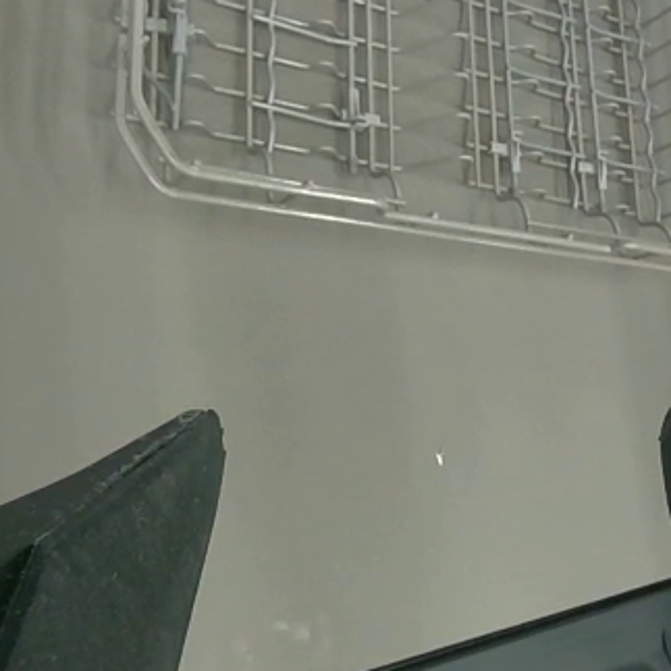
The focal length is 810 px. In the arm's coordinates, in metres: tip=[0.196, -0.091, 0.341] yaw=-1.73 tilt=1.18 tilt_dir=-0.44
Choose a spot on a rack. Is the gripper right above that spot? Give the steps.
Rack: at (426, 221)
Going straight down, the gripper lands at: (104, 479)
Error right in the picture ≈ 0.148 m
Error up in the picture ≈ 0.144 m
Picture right, in the arm's axes = (cos(yaw), sin(yaw)) = (cos(-1.73), sin(-1.73)) = (-0.159, -0.987)
Picture up, in the arm's axes = (-sin(yaw), cos(yaw)) = (0.987, -0.159)
Move = error right × picture right + error up × picture up = 0.148 × (-0.159, -0.987) + 0.144 × (0.987, -0.159) = (0.119, -0.169) m
Target = tip + move = (0.196, -0.091) + (0.119, -0.169) = (0.315, -0.260) m
Distance to move = √(0.119² + (-0.169)²) = 0.207 m
Lined up (within 0.02 m)? 0.207 ≥ 0.02, so no
